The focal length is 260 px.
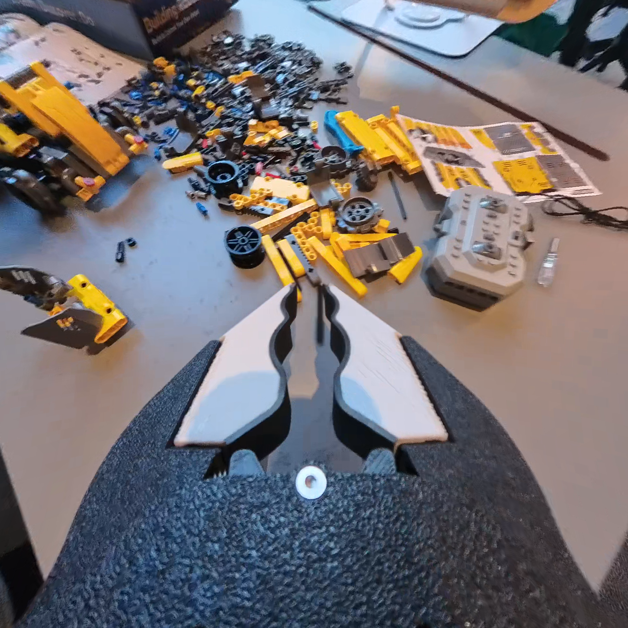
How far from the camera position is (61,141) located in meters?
0.215

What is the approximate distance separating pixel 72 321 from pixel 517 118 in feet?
1.655

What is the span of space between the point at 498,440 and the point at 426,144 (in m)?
0.310

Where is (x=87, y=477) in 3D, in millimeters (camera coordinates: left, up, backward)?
(136, -98, -158)

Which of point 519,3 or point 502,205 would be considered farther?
point 519,3

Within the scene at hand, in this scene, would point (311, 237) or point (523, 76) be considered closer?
point (311, 237)

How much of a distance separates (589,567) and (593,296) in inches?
7.46

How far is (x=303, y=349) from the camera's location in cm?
19.5

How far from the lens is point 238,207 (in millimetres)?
241

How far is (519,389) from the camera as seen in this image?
18.5 centimetres

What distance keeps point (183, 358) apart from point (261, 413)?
14.5cm

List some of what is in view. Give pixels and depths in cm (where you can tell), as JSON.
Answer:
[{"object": "grey battery box", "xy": [476, 248], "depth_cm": 19.1}, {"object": "vehicle", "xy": [58, 136], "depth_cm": 21.3}, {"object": "black toothed rack", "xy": [305, 263], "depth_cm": 21.9}, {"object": "sticker sheet", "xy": [493, 159], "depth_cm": 29.3}, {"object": "thin black rod", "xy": [319, 319]}, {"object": "table", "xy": [170, 271], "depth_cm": 22.1}]

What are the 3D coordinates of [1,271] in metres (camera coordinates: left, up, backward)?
(0.189, 0.026, -0.160)

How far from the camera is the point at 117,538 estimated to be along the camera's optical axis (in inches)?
1.85

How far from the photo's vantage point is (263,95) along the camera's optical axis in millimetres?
310

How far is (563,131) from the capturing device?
320mm

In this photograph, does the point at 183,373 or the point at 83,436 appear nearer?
the point at 183,373

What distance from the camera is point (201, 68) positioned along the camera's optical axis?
1.156ft
